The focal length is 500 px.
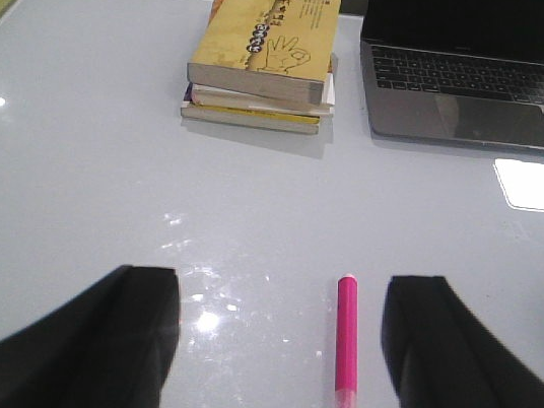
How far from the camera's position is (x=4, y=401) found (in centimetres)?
6.6

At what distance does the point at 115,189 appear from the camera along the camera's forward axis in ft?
1.559

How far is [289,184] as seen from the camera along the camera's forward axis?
500 mm

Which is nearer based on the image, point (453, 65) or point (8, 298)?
point (8, 298)

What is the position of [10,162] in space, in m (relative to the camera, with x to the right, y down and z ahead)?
(-0.249, -0.039, 0.485)

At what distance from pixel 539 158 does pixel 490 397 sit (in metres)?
0.564

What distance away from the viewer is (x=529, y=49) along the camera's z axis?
70.0cm

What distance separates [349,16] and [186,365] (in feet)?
1.977

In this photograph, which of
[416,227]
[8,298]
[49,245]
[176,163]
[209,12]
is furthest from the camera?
[209,12]

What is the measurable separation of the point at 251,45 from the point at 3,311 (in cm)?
35.7

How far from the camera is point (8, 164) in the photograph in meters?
0.484

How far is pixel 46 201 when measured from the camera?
45.7 cm

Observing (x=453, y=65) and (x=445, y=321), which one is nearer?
(x=445, y=321)

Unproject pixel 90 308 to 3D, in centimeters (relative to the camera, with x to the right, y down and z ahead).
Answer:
(-3.3, 1.9, 9.2)

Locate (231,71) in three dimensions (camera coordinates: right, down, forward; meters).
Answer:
(-0.042, -0.139, 0.520)

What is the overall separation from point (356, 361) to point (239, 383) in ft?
0.284

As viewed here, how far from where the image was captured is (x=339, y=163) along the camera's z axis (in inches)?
20.81

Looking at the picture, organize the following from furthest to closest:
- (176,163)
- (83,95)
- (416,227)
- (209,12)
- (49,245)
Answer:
(209,12) → (83,95) → (176,163) → (416,227) → (49,245)

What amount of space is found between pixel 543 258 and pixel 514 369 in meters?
0.438

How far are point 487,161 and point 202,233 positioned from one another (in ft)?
1.077

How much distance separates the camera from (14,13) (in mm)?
675

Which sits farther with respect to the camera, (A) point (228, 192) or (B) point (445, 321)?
(A) point (228, 192)

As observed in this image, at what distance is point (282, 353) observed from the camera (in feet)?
1.231
